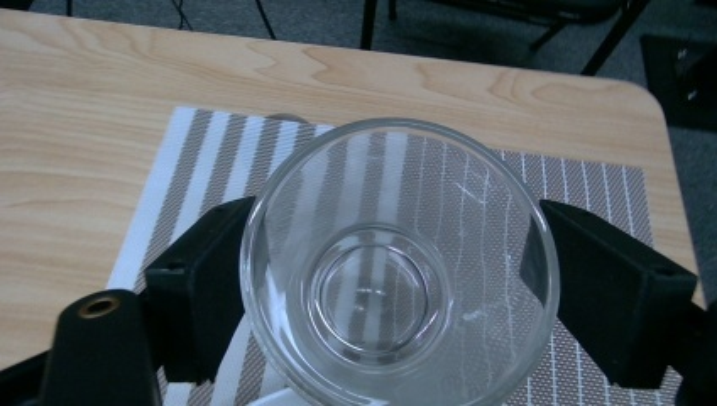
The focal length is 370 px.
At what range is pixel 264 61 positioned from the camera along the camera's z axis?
25.4cm

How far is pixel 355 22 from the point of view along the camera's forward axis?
40.14 inches

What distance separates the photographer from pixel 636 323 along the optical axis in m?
0.07

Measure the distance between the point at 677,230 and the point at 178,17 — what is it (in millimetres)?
1181

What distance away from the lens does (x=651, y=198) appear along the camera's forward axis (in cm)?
22.4

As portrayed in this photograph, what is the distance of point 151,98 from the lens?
24.1 cm

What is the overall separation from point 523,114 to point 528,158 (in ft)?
0.11

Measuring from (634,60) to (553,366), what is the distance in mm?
1219

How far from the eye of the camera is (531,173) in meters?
0.23

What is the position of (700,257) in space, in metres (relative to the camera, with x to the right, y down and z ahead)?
(0.799, 0.129, 0.850)

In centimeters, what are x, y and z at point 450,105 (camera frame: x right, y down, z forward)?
(6.2, -6.4, 24.4)

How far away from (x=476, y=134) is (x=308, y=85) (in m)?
0.12

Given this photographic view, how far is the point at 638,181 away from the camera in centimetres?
22.8

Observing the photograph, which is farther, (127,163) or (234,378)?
(127,163)

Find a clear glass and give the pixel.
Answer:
[399,246]

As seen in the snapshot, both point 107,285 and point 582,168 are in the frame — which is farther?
point 582,168

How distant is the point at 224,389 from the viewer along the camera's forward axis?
180 mm

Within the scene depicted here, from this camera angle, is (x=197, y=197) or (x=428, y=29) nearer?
(x=197, y=197)
